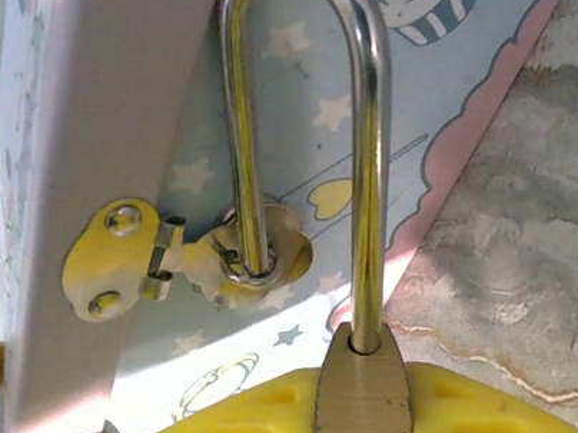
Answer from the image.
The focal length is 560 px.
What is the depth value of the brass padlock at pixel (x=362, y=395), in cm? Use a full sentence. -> The estimated depth of the brass padlock at pixel (x=362, y=395) from the camera is 7.2 cm.
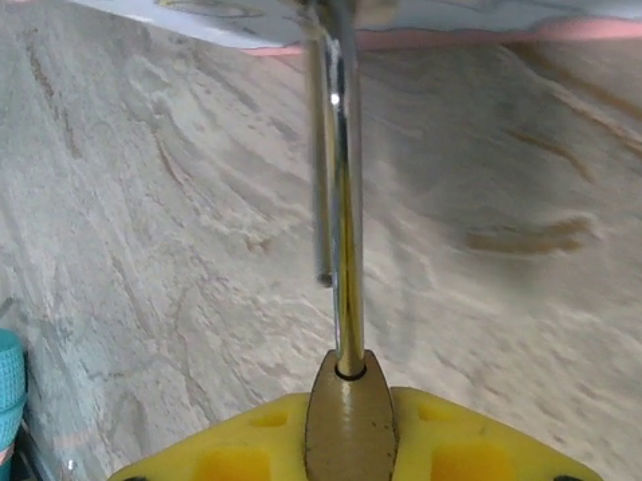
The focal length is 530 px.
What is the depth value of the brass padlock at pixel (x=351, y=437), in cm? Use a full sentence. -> The estimated depth of the brass padlock at pixel (x=351, y=437) from the camera is 7.2 cm.
